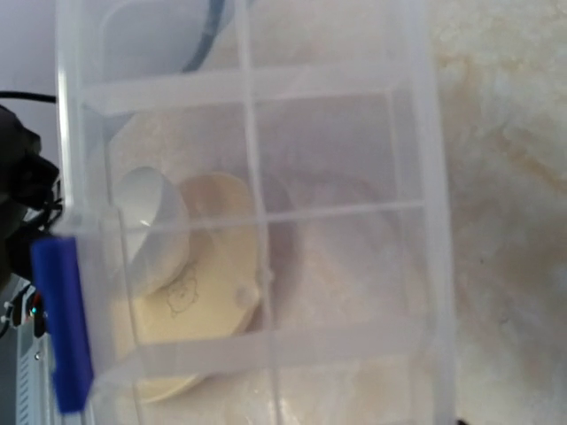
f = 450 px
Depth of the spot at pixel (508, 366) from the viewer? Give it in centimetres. It's 20.0 centimeters away.
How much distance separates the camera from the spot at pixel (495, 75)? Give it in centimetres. It's about 29.5 centimeters away.
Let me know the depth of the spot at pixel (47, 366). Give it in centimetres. 43.2 centimeters or so.
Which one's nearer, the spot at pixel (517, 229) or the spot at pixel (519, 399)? It's the spot at pixel (519, 399).
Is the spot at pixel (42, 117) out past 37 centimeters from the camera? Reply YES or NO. YES
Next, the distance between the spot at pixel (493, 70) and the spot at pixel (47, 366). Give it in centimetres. Around 49.7 centimeters, point to point.
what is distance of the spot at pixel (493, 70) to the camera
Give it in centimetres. Estimated at 29.8 centimeters.
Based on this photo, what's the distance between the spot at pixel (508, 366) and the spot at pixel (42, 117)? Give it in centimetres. 84.5 centimeters
